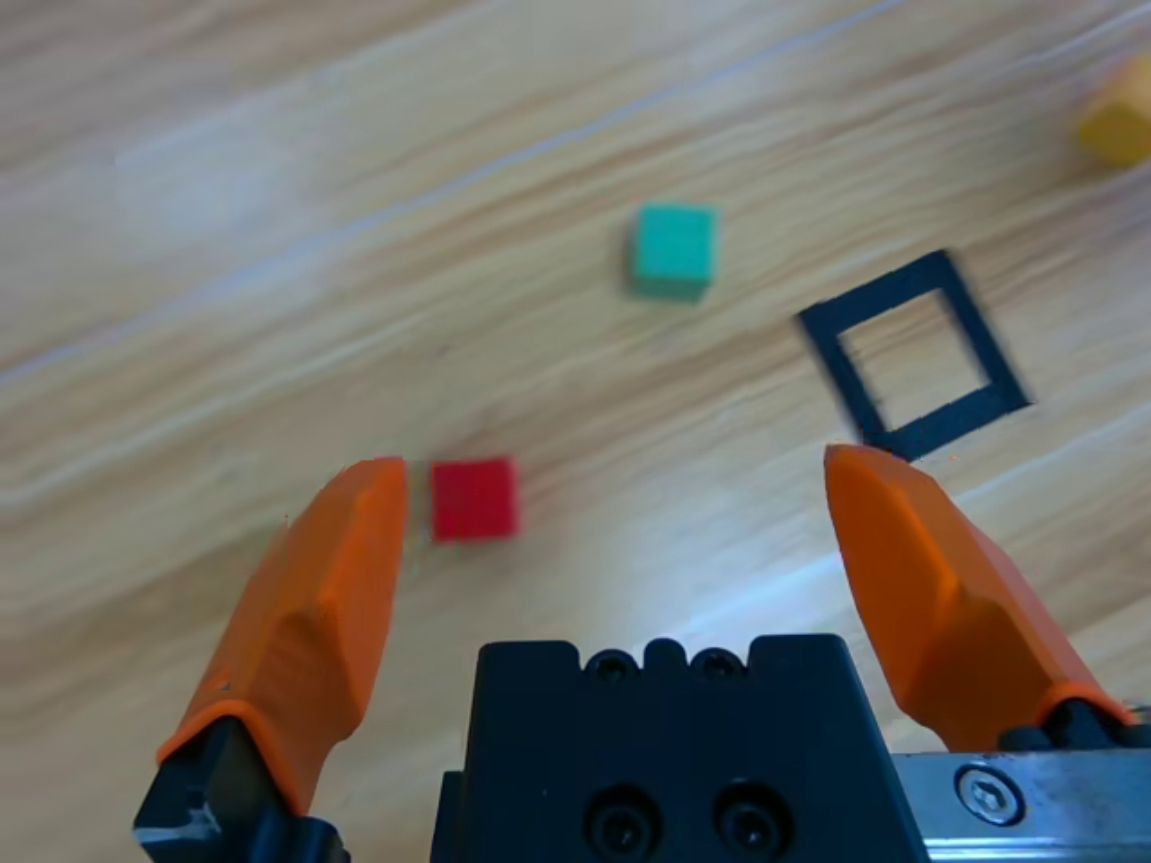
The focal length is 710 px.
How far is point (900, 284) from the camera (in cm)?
40.5
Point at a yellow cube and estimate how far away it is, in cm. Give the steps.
Position in the image: (1117, 121)
Opposite edges: (1115, 74), (1115, 166)
Apparent size = 166 - 74 = 92 px
True size ≈ 5.0 cm
Depth = focal length * true size / apparent size = 710 * 5.0 / 92 = 38.6 cm
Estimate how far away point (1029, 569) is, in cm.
38.2
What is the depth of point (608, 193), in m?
0.414
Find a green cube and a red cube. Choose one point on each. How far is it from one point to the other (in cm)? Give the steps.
Green cube: pixel (673, 256), depth ≈ 36.6 cm
Red cube: pixel (473, 493), depth ≈ 36.7 cm
Difference in the image plane ≈ 16.0 cm
Depth difference = 36.7 - 36.6 = 0.1 cm
Straight-line distance = sqrt(difference in the image plane^2 + depth difference^2) = sqrt(16.0^2 + 0.1^2) = 16.0 cm
